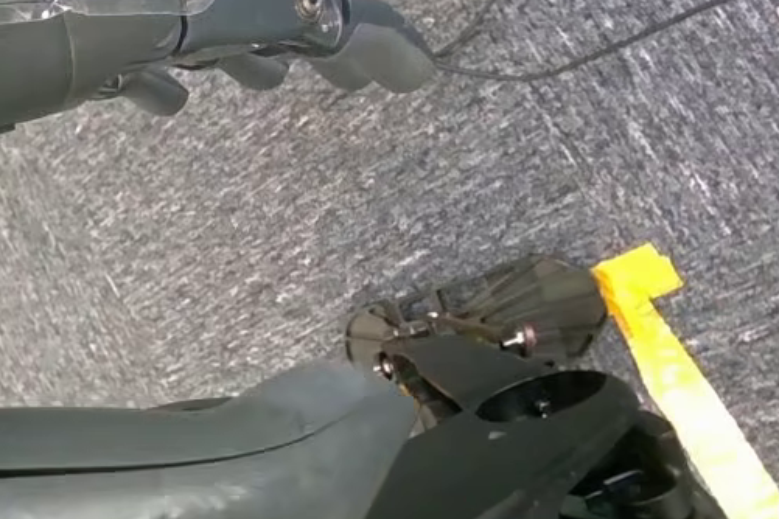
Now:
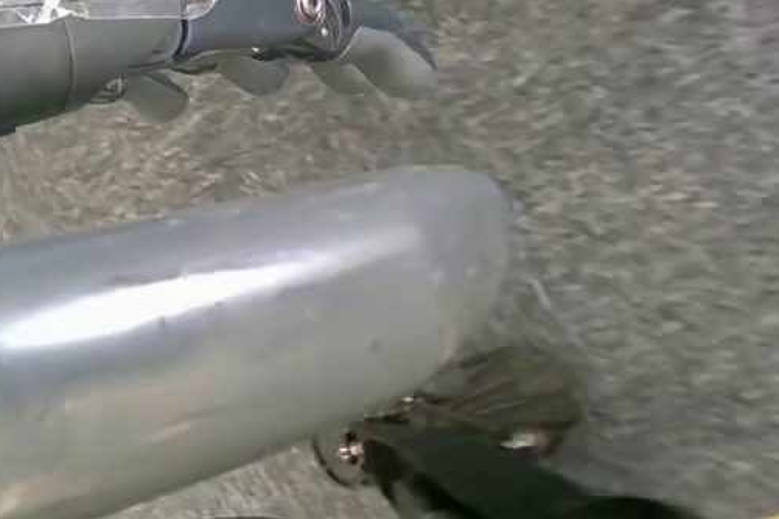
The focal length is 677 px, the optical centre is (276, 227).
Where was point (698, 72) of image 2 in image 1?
out of view
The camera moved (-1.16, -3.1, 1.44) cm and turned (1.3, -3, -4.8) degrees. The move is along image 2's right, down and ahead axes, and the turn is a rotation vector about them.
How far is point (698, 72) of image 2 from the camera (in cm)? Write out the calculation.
Same point in image 1: out of view, so can't triangulate
Estimated depth ≈ 54.5 cm
